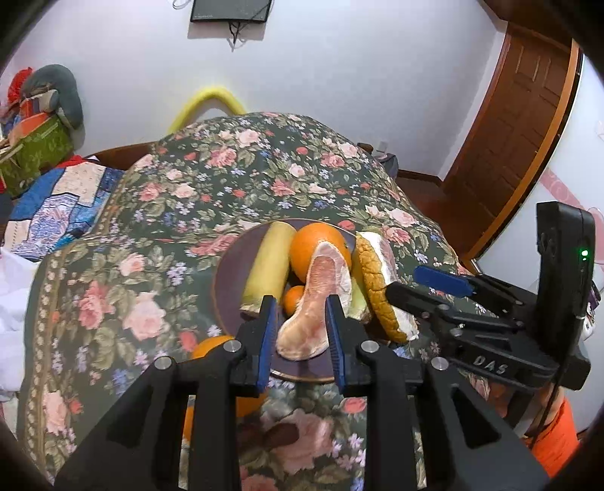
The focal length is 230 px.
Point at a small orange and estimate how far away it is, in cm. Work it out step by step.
Position in the image: (290, 300)
Edge pixels: (285, 312), (297, 285)
Span in pixels = √((297 − 285)² + (312 − 285)²) = 30 px
Real span ≈ 2.7 cm
Depth = focal length × real span / span in pixels = 230 × 2.7 / 30 = 20.7 cm
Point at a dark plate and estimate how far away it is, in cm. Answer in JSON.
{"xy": [236, 263], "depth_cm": 23.6}
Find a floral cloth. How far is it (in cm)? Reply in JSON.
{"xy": [124, 297], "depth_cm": 17.6}
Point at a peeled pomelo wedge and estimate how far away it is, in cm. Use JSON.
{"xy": [302, 334], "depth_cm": 17.9}
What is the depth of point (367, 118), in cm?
143.7
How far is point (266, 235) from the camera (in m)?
0.248
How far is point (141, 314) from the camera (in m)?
0.172
